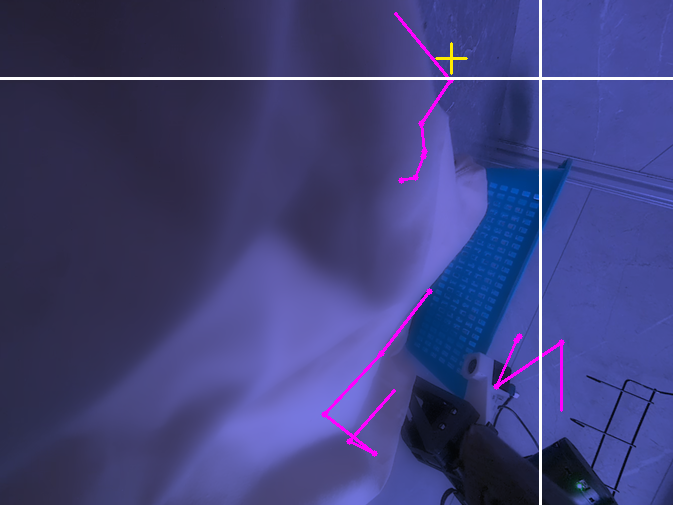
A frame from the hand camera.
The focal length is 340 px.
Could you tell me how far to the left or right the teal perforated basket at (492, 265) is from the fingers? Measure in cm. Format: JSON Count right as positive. {"right_cm": 26}
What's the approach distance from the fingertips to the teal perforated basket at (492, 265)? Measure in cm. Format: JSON {"result_cm": 34}
